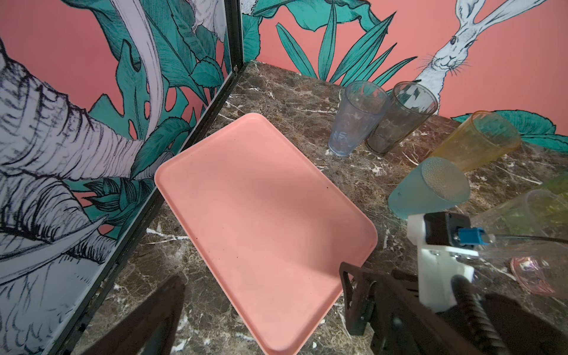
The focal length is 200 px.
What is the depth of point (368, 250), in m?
0.367
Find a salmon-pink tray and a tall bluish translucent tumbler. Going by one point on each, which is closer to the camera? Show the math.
Salmon-pink tray: pixel (273, 226), depth ≈ 37.5 cm
Tall bluish translucent tumbler: pixel (432, 189), depth ≈ 31.1 cm
Compare the depths: 31.1 < 37.5
Closer: tall bluish translucent tumbler
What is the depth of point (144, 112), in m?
0.346
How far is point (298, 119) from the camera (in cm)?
51.1
